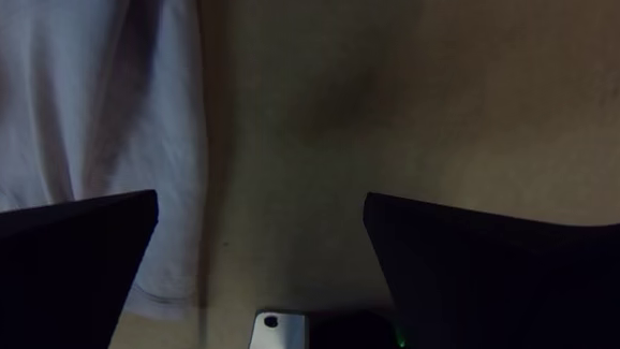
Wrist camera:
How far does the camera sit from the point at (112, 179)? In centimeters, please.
14.2
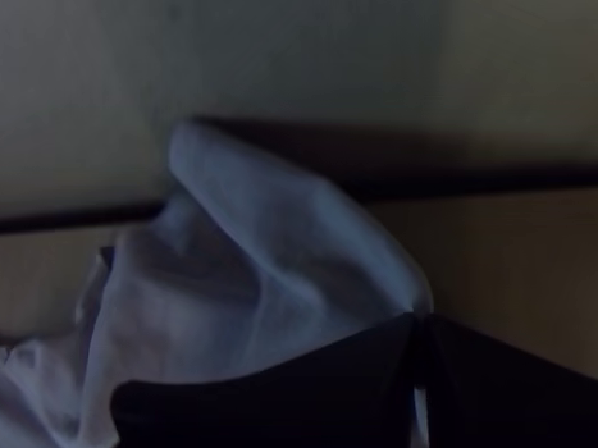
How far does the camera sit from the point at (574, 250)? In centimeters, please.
12.8
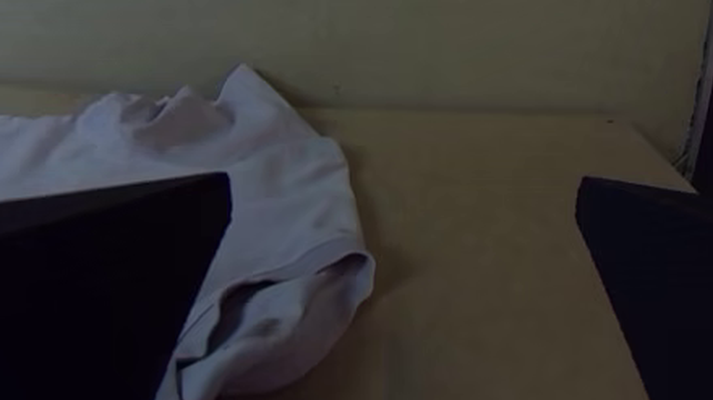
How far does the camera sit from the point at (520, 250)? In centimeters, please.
34.8
